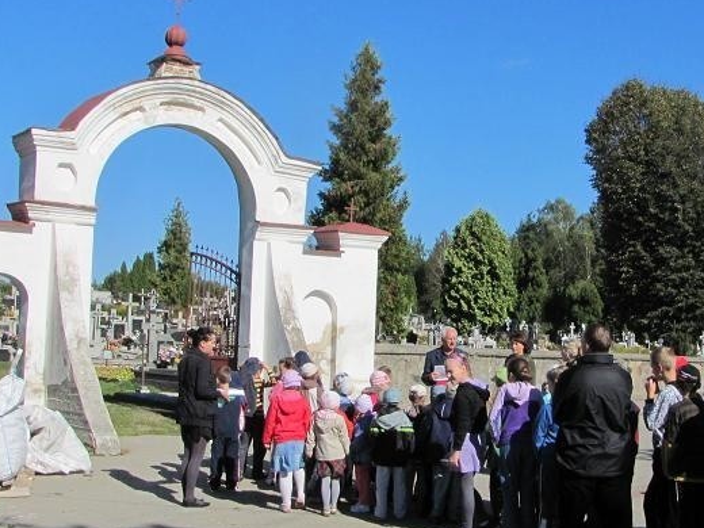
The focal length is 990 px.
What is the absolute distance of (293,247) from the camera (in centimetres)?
1624

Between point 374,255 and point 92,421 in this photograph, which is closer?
point 92,421

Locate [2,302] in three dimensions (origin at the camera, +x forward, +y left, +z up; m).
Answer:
(33.10, 11.38, -1.26)

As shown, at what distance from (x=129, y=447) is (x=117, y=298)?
28.0 metres

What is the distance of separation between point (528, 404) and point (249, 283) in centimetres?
861

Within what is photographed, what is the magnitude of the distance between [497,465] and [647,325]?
103ft

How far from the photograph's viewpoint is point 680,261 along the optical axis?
37026 mm

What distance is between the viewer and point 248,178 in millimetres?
15857

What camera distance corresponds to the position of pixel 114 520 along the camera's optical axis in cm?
919

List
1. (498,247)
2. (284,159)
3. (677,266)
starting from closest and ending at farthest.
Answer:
(284,159) < (677,266) < (498,247)

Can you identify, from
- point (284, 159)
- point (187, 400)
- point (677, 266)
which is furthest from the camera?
point (677, 266)

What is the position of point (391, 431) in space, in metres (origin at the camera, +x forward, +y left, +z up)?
(9.39, -0.38, -1.59)

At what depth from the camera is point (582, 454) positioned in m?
6.31

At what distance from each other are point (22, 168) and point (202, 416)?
6366 mm

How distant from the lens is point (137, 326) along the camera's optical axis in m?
34.0

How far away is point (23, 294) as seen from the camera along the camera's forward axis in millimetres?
14086

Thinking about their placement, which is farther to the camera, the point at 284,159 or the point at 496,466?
the point at 284,159

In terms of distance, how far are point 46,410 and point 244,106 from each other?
5.85 meters

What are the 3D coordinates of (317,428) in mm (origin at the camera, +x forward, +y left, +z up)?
(9823, 338, -1632)

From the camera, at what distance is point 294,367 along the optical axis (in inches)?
440

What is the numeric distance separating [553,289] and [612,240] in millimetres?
21419

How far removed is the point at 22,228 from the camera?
1401 centimetres

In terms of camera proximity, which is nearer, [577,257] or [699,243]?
[699,243]
